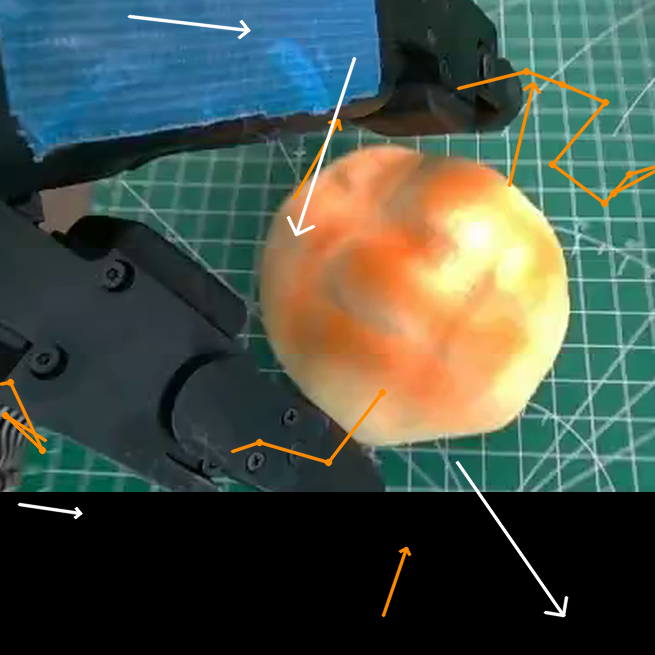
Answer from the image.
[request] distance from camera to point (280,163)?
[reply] 21.2 centimetres
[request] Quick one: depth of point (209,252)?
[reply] 20.3 centimetres
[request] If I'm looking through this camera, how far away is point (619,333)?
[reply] 17.5 centimetres
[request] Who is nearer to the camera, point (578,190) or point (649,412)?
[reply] Point (649,412)
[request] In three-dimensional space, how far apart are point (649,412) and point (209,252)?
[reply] 13.3 centimetres
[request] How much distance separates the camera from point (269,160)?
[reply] 21.3 centimetres
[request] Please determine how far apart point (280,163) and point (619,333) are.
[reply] 11.5 centimetres
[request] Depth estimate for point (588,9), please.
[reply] 21.7 centimetres
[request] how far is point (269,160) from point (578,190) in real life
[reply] 9.9 centimetres
